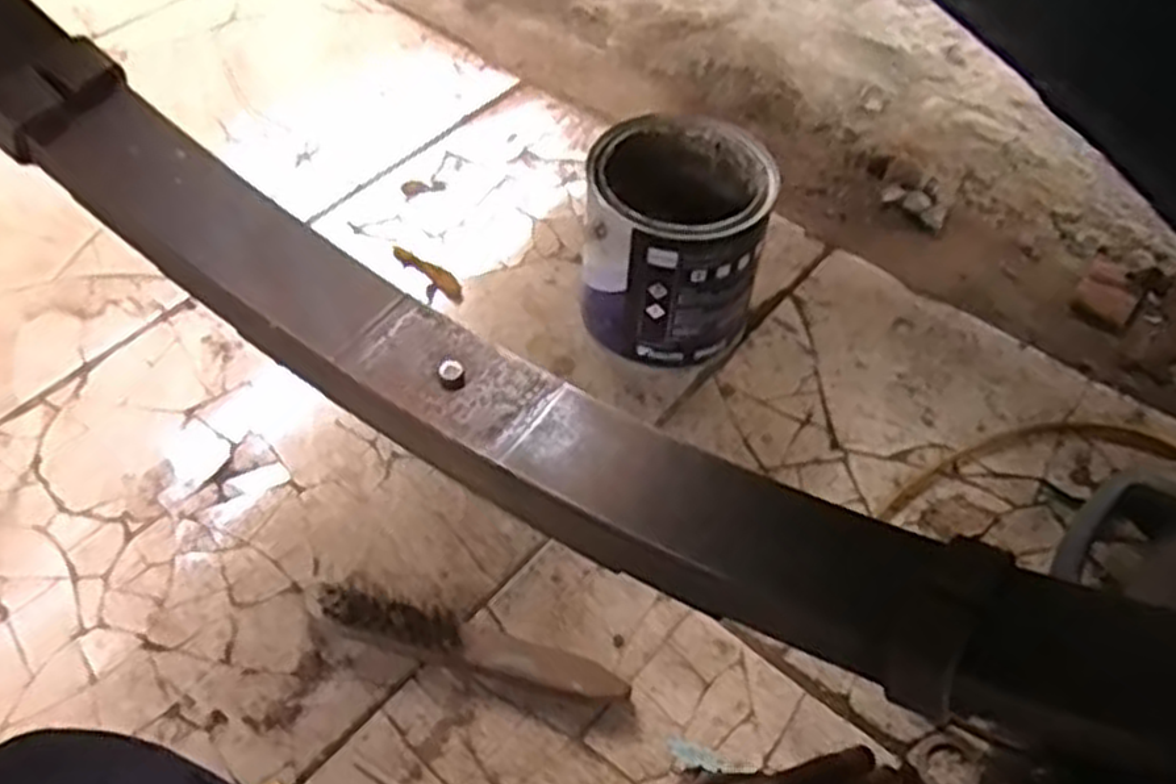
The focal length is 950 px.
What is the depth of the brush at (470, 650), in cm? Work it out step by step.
Edges: (309, 599), (630, 692)
Physical span across the view ≈ 23.6 cm
Apparent span = √((630 − 309)² + (692 − 599)²) = 334 px
Depth = focal length × physical span ÷ apparent span = 950 × 23.6 ÷ 334 = 67.1 cm
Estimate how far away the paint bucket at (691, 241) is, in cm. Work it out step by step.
Edges: (680, 114), (680, 368)
Physical span across the view ≈ 21.8 cm
Apparent span = 368 − 114 = 254 px
Depth = focal length × physical span ÷ apparent span = 950 × 21.8 ÷ 254 = 81.5 cm
